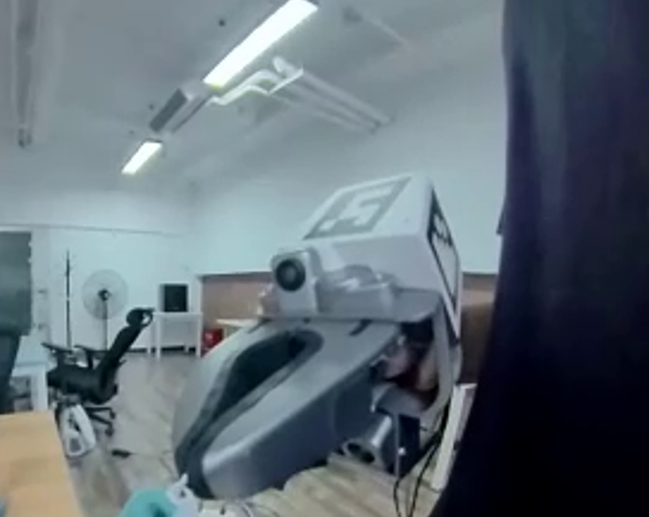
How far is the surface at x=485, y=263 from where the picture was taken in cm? About 297 cm
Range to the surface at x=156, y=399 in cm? About 306 cm
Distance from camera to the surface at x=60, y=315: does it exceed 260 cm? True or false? True
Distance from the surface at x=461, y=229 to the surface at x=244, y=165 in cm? About 319 cm
